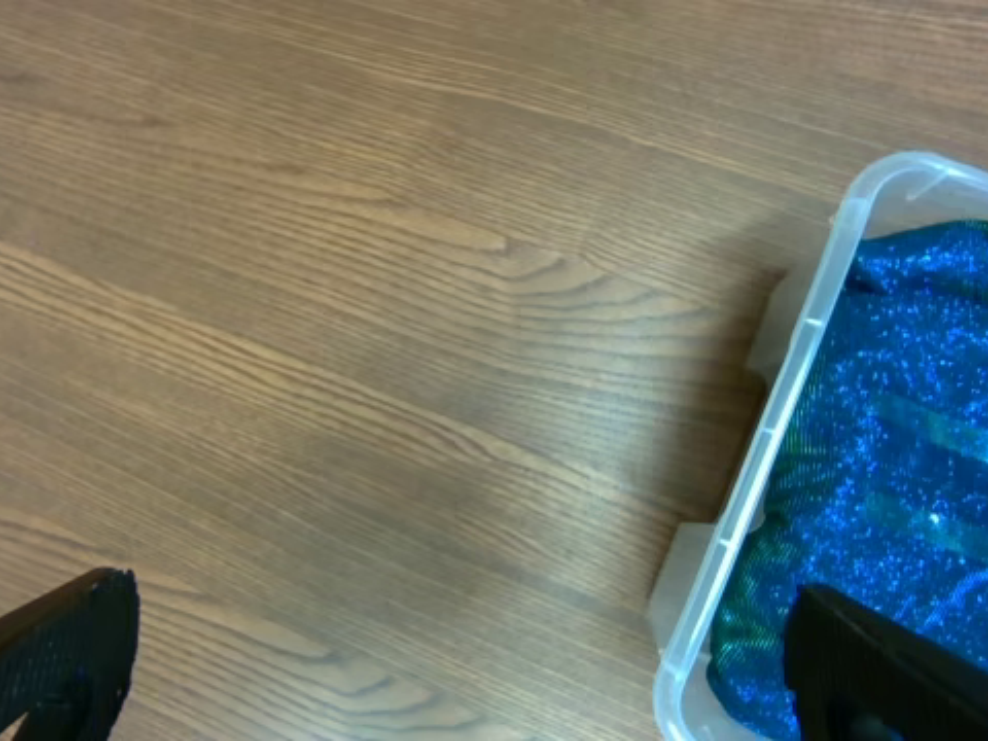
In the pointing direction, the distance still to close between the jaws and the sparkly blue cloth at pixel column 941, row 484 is 16.2 cm.
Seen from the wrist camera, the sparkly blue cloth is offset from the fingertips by 20.7 cm right.
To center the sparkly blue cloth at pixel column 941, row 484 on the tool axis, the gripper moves 20.7 cm right and 9.5 cm down.
